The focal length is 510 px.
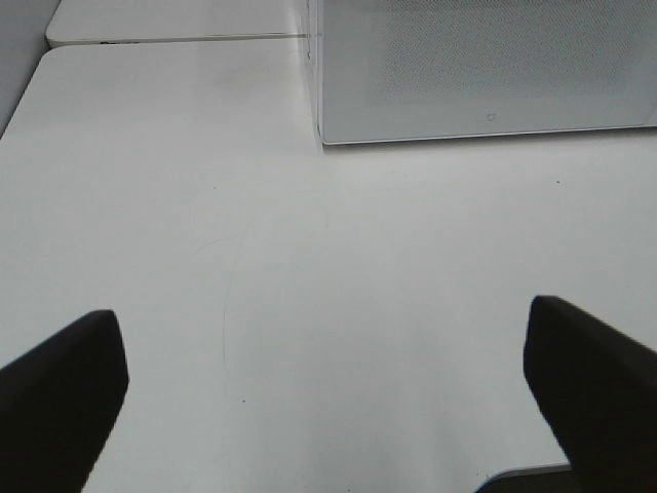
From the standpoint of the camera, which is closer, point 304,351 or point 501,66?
point 304,351

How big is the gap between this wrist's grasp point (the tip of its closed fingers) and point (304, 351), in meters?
0.279

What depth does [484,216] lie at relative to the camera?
482 millimetres

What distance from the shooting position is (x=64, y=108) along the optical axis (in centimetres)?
59.0

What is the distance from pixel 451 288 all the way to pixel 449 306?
0.061ft

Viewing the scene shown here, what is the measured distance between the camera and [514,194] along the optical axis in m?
0.501

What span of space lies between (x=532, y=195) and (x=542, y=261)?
81 mm

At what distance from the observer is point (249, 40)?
0.689m

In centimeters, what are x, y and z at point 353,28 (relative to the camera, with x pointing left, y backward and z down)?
(-2.3, -43.3, -16.6)

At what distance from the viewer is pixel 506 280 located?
1.424 ft

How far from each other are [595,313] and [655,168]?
0.681ft

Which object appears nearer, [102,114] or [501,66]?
[501,66]

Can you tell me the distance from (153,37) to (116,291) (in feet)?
1.342

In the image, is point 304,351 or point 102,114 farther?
point 102,114

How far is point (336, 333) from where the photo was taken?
0.402 metres

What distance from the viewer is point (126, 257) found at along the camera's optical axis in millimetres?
450

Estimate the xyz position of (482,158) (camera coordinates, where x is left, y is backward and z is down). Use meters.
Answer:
(-0.164, -0.534, -0.069)

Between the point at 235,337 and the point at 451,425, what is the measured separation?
172 mm

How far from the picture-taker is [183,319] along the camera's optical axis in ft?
1.343

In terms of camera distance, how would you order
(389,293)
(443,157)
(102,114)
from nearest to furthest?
(389,293) → (443,157) → (102,114)

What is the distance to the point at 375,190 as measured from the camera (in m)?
0.504

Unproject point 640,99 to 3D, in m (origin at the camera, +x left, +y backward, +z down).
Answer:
(-0.318, -0.518, -0.127)

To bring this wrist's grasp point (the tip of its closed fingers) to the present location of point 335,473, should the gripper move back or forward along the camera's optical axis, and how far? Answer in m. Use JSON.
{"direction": "forward", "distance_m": 0.214}

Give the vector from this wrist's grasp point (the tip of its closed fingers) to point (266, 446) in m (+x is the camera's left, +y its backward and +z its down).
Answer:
(0.041, -0.225, 0.119)

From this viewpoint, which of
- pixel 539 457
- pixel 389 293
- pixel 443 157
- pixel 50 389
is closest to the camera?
pixel 50 389

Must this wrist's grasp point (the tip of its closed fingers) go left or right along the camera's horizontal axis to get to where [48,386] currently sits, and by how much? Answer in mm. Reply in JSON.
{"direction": "left", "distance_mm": 49}

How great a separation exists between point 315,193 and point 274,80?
0.201m
